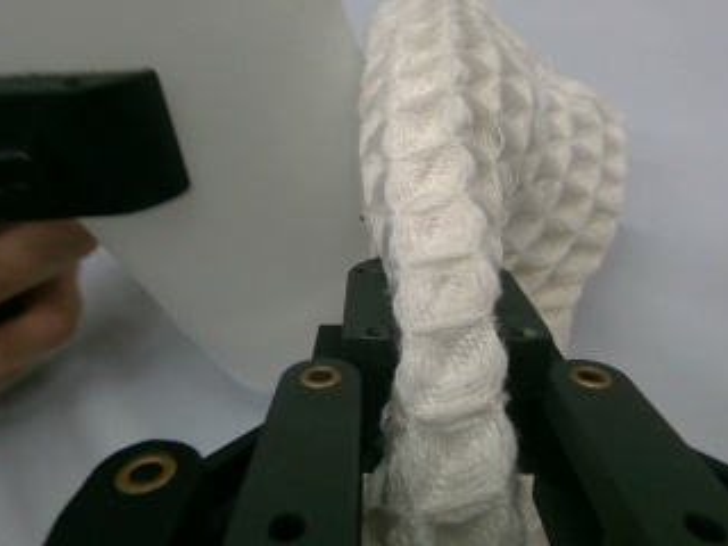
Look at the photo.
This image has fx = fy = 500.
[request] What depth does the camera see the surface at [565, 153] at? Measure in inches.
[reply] 5.0
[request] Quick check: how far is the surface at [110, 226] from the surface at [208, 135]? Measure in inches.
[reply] 1.5
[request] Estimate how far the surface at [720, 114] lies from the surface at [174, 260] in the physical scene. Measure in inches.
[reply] 7.7
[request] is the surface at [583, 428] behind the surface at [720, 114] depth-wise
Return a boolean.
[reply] False
